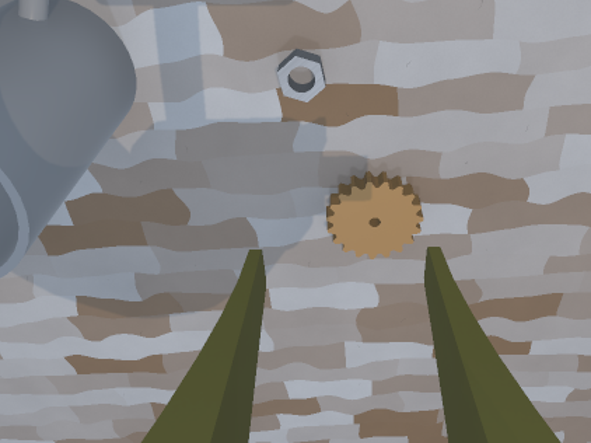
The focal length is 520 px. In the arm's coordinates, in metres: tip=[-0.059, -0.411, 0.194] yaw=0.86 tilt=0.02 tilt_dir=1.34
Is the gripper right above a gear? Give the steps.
Gear: at (374, 215)
Where the gripper would land: (335, 57)
Gap right in the picture ~ 0.018 m
Gap up in the picture ~ -0.082 m
Picture right, in the arm's axes = (cos(yaw), sin(yaw)) = (cos(0.86), sin(0.86)) = (0.652, 0.758)
Picture up, in the arm's axes = (-sin(yaw), cos(yaw)) = (-0.758, 0.652)
Move = gap right * picture right + gap up * picture up = 0.018 * (0.652, 0.758) + (-0.082) * (-0.758, 0.652) = (0.074, -0.040) m
New position = tip + move = (-0.059, -0.411) + (0.074, -0.040) = (0.015, -0.451) m
Distance to move = sqrt(0.074**2 + (-0.040)**2) = 0.084 m
Lined up (within 0.02 m)? 0.084 >= 0.02, so no
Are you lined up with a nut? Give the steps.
Nut: at (294, 87)
Where the gripper would land: (335, 57)
Gap right in the picture ~ -0.019 m
Gap up in the picture ~ -0.011 m
Picture right, in the arm's axes = (cos(yaw), sin(yaw)) = (cos(0.86), sin(0.86)) = (0.652, 0.758)
Picture up, in the arm's axes = (-sin(yaw), cos(yaw)) = (-0.758, 0.652)
Move = gap right * picture right + gap up * picture up = -0.019 * (0.652, 0.758) + (-0.011) * (-0.758, 0.652) = (-0.004, -0.022) m
New position = tip + move = (-0.059, -0.411) + (-0.004, -0.022) = (-0.063, -0.433) m
Distance to move = sqrt((-0.004)**2 + (-0.022)**2) = 0.022 m
Lined up (within 0.02 m)? 0.022 >= 0.02, so no
